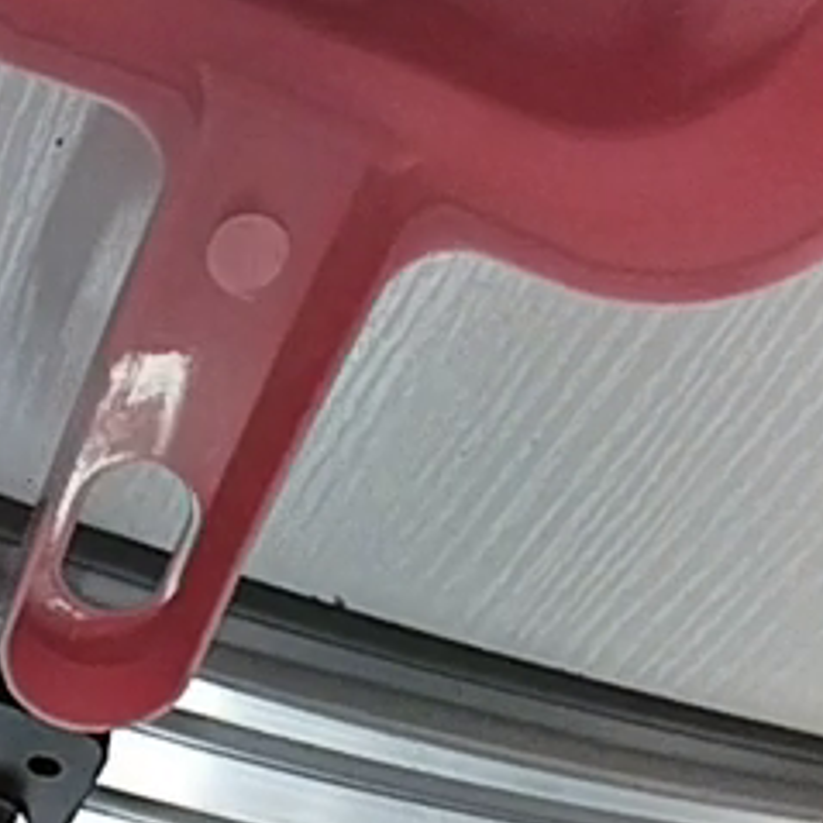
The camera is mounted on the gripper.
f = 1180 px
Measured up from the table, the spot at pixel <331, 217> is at 0.031 metres.
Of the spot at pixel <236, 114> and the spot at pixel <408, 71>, the spot at pixel <236, 114> is higher.
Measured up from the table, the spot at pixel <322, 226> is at 0.031 metres.
